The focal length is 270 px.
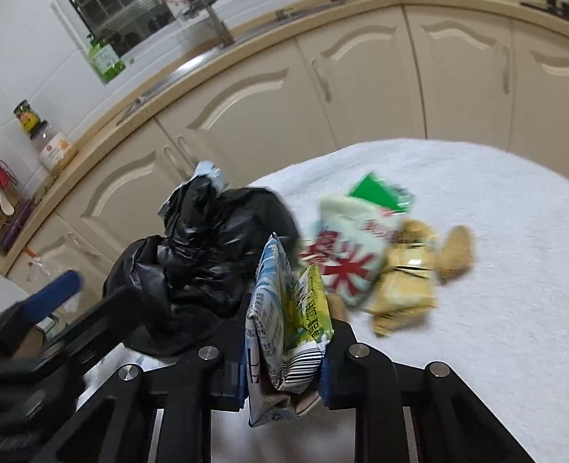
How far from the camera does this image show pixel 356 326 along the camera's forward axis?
0.139 metres

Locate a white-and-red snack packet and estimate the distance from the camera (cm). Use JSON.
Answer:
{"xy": [351, 250], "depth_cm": 14.4}

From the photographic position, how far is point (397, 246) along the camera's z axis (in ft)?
0.441

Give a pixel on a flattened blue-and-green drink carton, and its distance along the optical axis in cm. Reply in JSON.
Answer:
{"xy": [286, 316], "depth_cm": 10.0}

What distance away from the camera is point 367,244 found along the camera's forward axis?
138 mm

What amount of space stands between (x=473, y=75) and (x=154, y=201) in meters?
0.993

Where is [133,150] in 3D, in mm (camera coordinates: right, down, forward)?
(-381, -204, 578)

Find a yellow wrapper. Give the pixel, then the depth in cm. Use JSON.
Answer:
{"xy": [408, 280], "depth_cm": 12.2}

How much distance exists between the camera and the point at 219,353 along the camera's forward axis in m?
0.077

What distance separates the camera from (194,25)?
80.9cm

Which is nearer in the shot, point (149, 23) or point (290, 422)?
point (290, 422)

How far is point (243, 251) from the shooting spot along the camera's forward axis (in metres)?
0.140

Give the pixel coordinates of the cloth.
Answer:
(524,272)

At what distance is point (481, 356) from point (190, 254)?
0.160m

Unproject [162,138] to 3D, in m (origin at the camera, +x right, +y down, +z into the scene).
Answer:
(-0.305, -0.233, 0.594)

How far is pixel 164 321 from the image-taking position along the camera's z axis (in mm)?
118

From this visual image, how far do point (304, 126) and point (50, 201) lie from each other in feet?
2.519

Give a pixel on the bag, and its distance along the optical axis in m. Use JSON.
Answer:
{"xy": [208, 259], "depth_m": 0.134}

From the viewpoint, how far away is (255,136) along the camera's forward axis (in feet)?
2.266

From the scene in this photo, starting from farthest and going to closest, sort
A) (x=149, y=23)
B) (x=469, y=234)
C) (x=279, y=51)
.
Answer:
(x=149, y=23), (x=279, y=51), (x=469, y=234)

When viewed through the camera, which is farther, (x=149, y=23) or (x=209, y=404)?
(x=149, y=23)

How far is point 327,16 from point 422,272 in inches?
28.19
